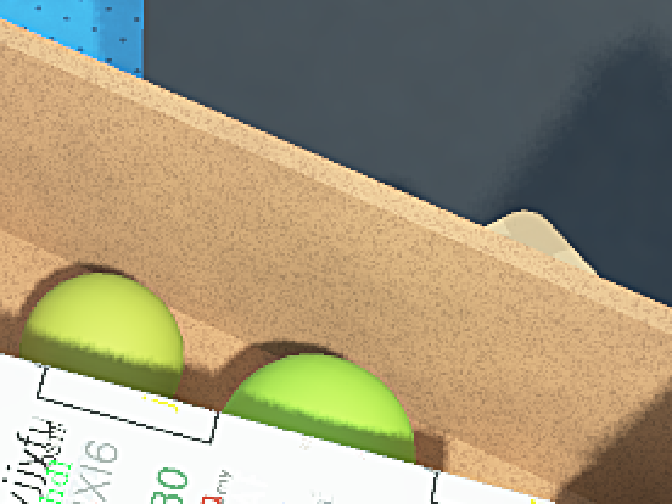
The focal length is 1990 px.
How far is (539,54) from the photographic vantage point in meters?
1.207

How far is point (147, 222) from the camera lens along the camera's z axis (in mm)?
797

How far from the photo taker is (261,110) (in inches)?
52.89

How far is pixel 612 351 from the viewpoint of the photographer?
722 mm

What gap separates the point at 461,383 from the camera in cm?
77.7

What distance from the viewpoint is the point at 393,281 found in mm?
751

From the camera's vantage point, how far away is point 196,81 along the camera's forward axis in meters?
1.348

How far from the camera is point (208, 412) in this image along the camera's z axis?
1.998 ft

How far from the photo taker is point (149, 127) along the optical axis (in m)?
0.753
